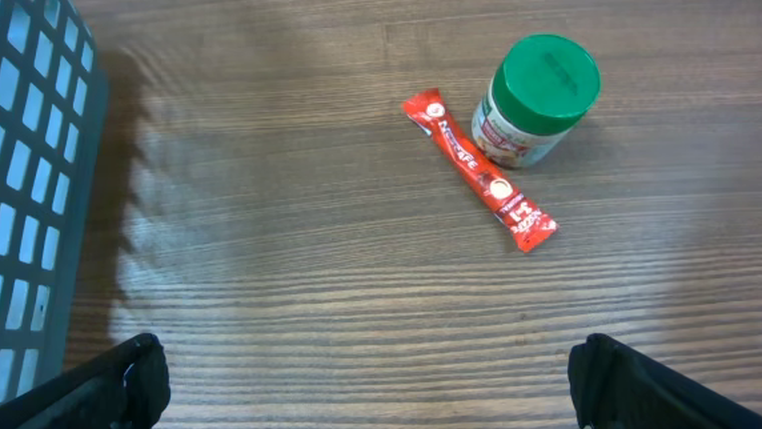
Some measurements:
Q1. What width must the gripper clear to close on the green cap?
A1. ~0.063 m

Q2. Distance, the basket at (25, 76) to the green cap at (548, 75)?
A2. ~0.314 m

